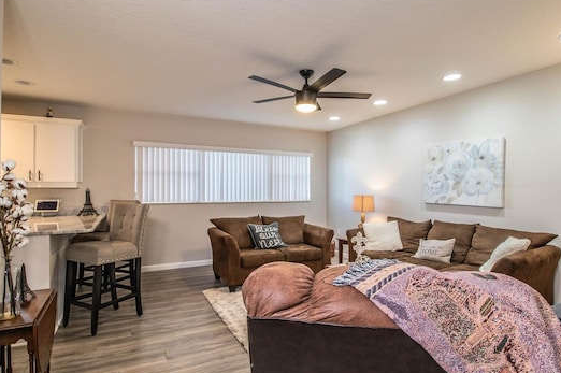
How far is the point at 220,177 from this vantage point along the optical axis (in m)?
5.91

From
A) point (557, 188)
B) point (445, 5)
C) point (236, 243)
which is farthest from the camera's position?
point (236, 243)

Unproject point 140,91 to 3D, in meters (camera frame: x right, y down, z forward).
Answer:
(-1.78, -1.20, 4.18)

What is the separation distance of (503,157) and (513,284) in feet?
9.94

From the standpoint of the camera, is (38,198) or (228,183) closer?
(38,198)

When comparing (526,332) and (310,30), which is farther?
(310,30)

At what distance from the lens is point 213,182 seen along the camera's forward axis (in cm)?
584

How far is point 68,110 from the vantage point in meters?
4.88

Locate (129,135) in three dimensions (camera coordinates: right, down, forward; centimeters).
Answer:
(-241, -80, 524)

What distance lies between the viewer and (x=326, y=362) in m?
1.07

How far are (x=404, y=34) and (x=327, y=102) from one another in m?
2.02

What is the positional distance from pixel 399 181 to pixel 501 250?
7.13 ft

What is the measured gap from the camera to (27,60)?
3.22 m

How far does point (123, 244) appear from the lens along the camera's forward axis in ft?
10.9

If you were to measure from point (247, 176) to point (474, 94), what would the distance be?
3880 millimetres

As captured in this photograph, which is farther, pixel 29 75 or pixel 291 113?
pixel 291 113

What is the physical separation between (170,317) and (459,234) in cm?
342

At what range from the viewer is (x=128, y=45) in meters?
2.86

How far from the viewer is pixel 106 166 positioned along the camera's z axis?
5091 millimetres

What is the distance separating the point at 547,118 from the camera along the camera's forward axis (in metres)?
3.28

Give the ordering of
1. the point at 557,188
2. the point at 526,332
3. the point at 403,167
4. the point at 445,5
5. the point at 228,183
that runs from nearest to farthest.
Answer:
1. the point at 526,332
2. the point at 445,5
3. the point at 557,188
4. the point at 403,167
5. the point at 228,183

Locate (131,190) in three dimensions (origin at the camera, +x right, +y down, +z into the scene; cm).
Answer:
(-238, 7, 523)

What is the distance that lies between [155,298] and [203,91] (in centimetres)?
264
